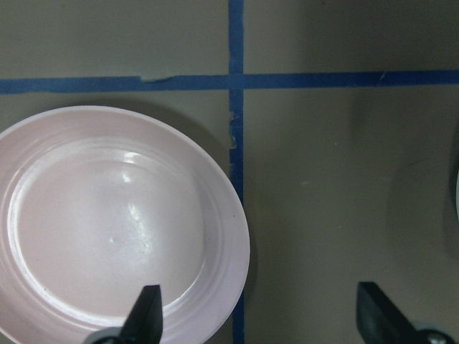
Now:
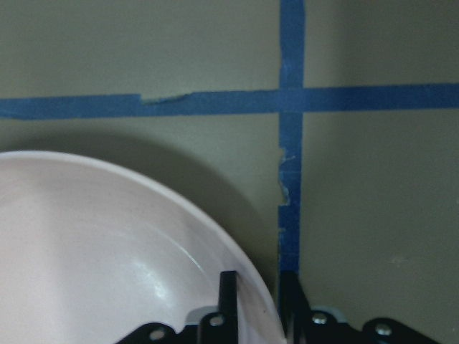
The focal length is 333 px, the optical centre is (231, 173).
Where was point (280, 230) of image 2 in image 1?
[230, 165]
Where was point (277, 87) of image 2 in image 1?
[228, 73]
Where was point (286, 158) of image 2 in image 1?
[234, 118]
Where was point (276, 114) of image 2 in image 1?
[227, 90]
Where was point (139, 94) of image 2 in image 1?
[140, 76]
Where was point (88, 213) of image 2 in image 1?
[103, 156]
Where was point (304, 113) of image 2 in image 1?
[244, 90]
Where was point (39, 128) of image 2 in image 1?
[70, 98]
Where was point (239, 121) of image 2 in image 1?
[204, 94]
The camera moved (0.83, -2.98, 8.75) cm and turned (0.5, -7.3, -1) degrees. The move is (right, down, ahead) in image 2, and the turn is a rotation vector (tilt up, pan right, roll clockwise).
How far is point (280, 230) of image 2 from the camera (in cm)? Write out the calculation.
In image 1: (230, 165)
Lens distortion: small
Without the rotation = (230, 165) rotated by (-0.5, 7.3, 1) degrees = (273, 168)
Shift in y = 168 − 230 = -62 px
Pixels from centre = 168 − 173 = -5 px
Depth = (focal length × move down − pixels from centre × move ahead) ÷ shift = (333 × (-2.98) − (-5) × 8.75) ÷ (-62) = (-992.34 − (-43.75)) ÷ (-62) = -948.59 ÷ (-62) = 15.3 cm
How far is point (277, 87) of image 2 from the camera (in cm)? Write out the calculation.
In image 1: (228, 73)
Lens distortion: small
Without the rotation = (228, 73) rotated by (-0.5, 7.3, 1) degrees = (272, 76)
Shift in y = 76 − 87 = -11 px
Pixels from centre = 76 − 173 = -97 px
Depth = (focal length × move down − pixels from centre × move ahead) ÷ shift = (333 × (-2.98) − (-97) × 8.75) ÷ (-11) = (-992.34 − (-848.75)) ÷ (-11) = -143.59 ÷ (-11) = 13.1 cm
